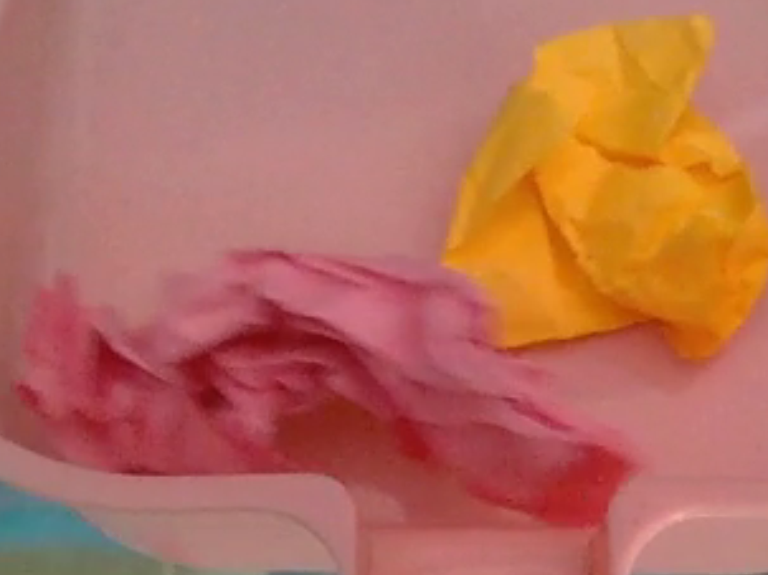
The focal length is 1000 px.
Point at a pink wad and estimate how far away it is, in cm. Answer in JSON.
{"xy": [287, 358], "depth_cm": 13.5}
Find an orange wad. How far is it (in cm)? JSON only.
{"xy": [619, 193], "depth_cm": 14.4}
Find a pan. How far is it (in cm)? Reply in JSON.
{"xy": [264, 92], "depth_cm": 15.8}
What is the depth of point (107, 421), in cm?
13.2
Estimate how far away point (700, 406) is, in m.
0.139
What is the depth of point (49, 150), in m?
0.150
